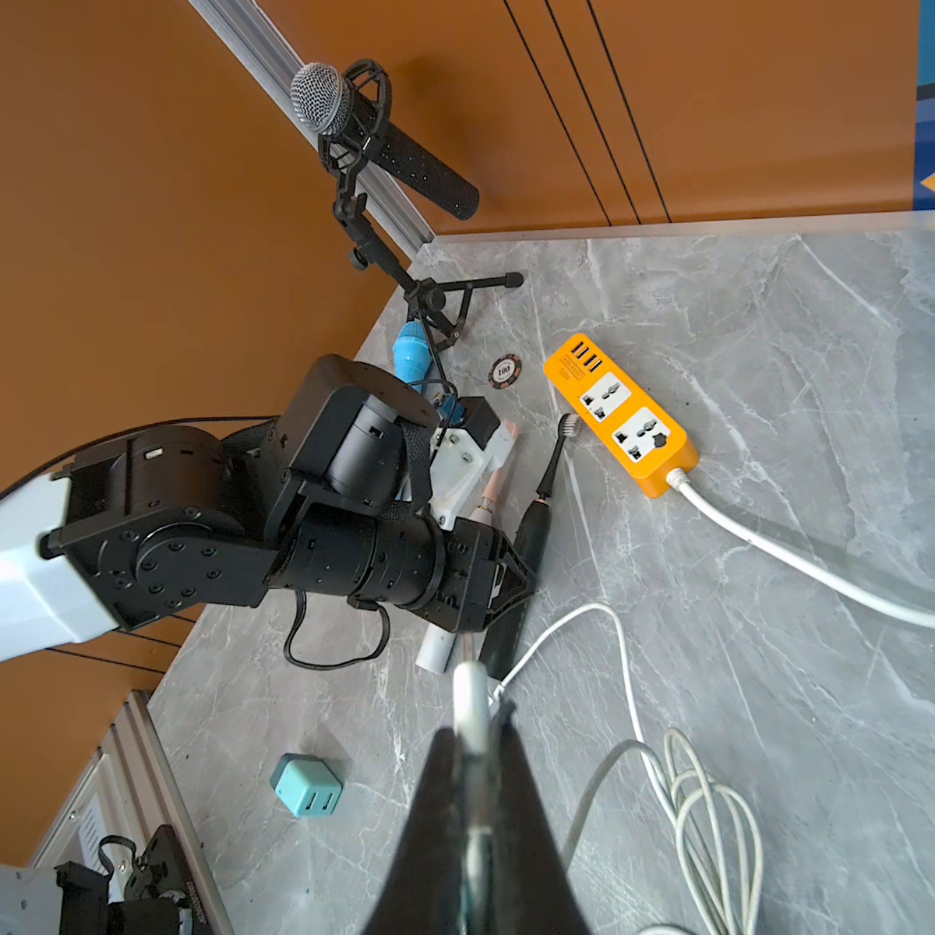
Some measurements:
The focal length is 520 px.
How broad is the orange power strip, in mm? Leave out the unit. 49
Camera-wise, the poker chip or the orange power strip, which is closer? orange power strip
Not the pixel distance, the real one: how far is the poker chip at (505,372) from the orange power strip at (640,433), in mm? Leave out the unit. 198
